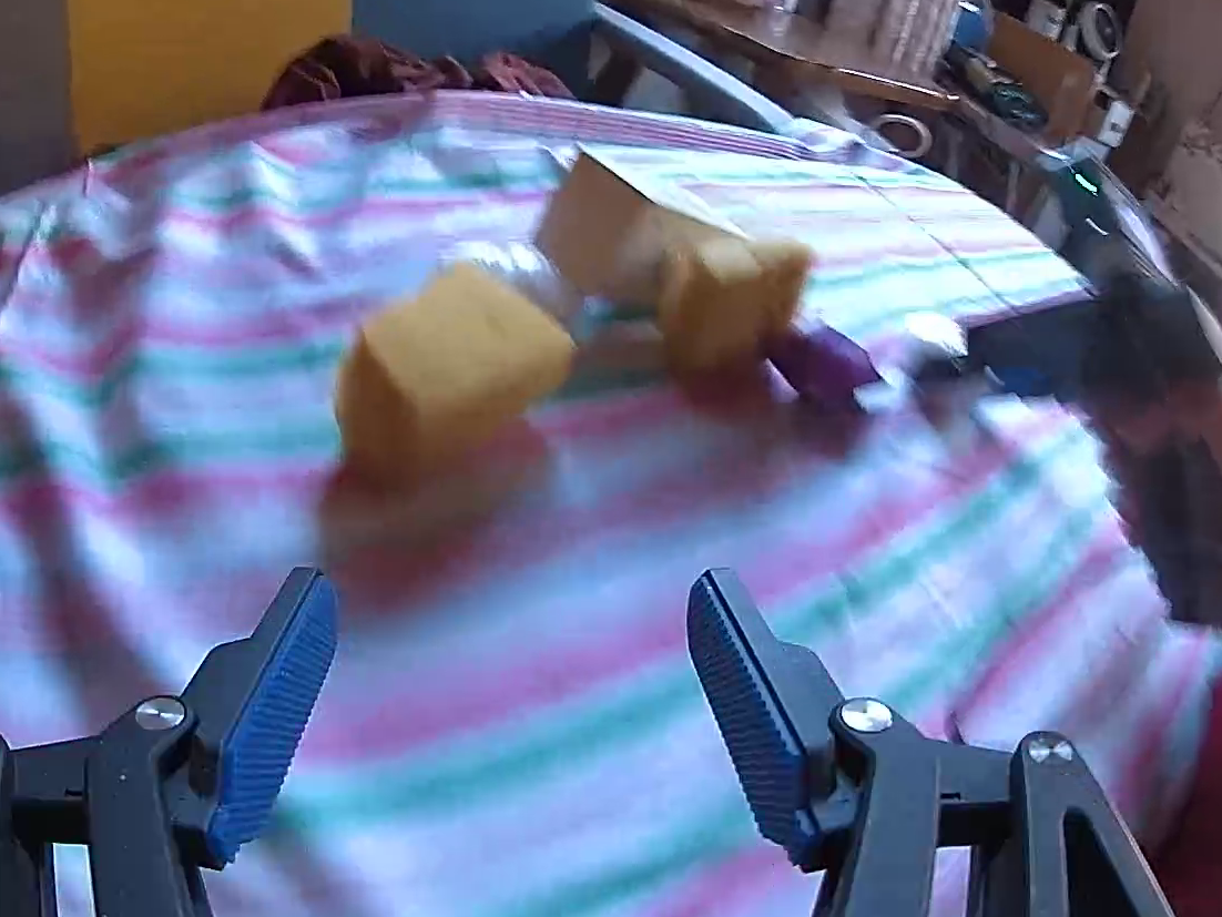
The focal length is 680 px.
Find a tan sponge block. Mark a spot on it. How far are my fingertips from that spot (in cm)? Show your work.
Where the fingertips would meet: at (509, 573), depth ≈ 13.1 cm
Tan sponge block: at (455, 359), depth ≈ 22.2 cm
Ahead = object depth − fingertip depth = 22.2 − 13.1 = 9.1 cm
Right of the fingertips ≈ -1.8 cm
Down from the fingertips ≈ -4.7 cm
Straight-line distance = √(ahead² + right² + down²) = √(9.1² + (-1.8)² + (-4.7)²) = 10.4 cm
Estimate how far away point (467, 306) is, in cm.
24.1
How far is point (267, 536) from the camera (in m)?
0.212
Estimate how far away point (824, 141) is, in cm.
66.4
